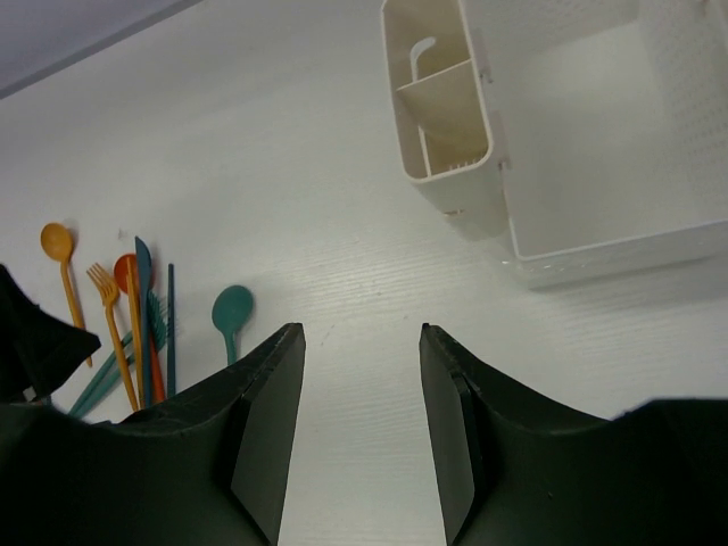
- camera-to-containers at (x=444, y=125) distance: 26.8 centimetres.
- remaining stroke from the gripper tips to the larger white bin at (x=592, y=148): 19.5 centimetres.
- left or right from the gripper to the larger white bin at (x=592, y=148): Right.
- hand lateral shift for the containers at (x=444, y=125): 4.9 centimetres right.
